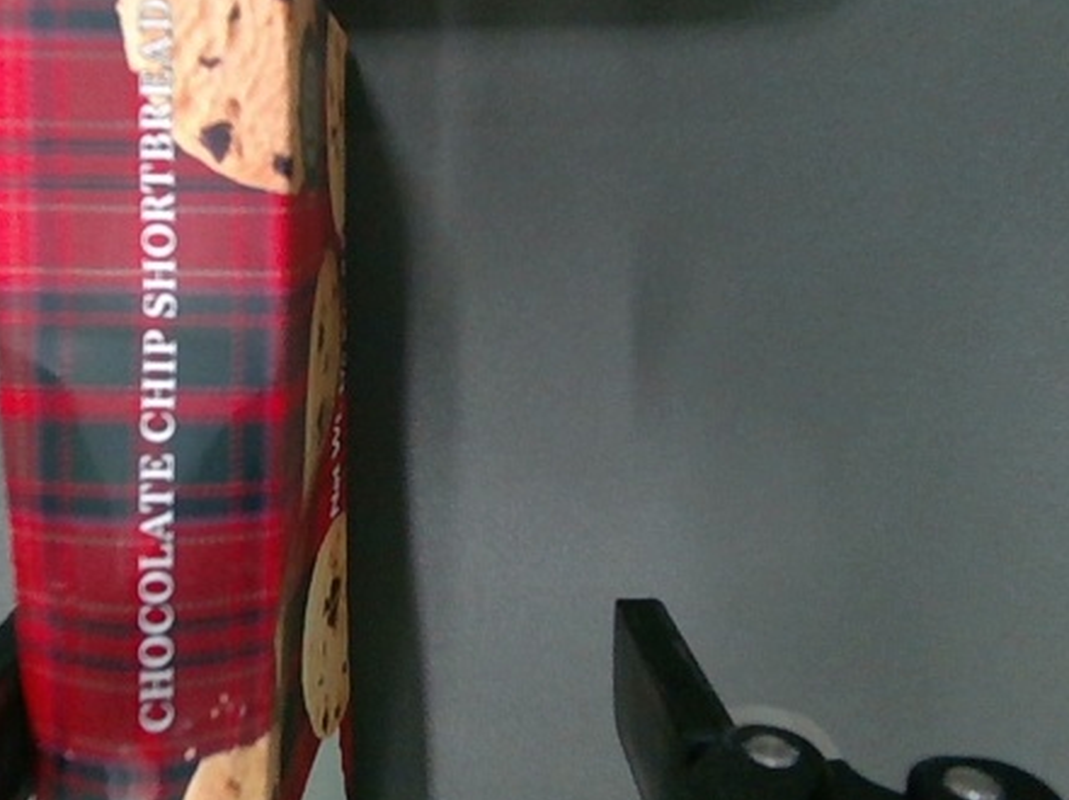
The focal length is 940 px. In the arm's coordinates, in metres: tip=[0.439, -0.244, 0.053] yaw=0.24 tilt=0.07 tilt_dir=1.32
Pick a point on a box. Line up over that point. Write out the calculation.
Box: pixel (161, 78)
Where the gripper would land: (332, 604)
Error right in the picture ≈ -0.017 m
Error up in the picture ≈ 0.085 m
Picture right, in the arm's axes = (cos(yaw), sin(yaw)) = (cos(0.24), sin(0.24)) = (0.971, 0.238)
Picture up, in the arm's axes = (-sin(yaw), cos(yaw)) = (-0.238, 0.971)
Move = error right · picture right + error up · picture up = -0.017 · (0.971, 0.238) + 0.085 · (-0.238, 0.971) = (-0.037, 0.078) m
Goal = tip + move = (0.439, -0.244) + (-0.037, 0.078) = (0.402, -0.166) m
Length of the move = √((-0.037)² + 0.078²) = 0.086 m
Lined up to begin with (within 0.02 m)? 0.086 ≥ 0.02, so no
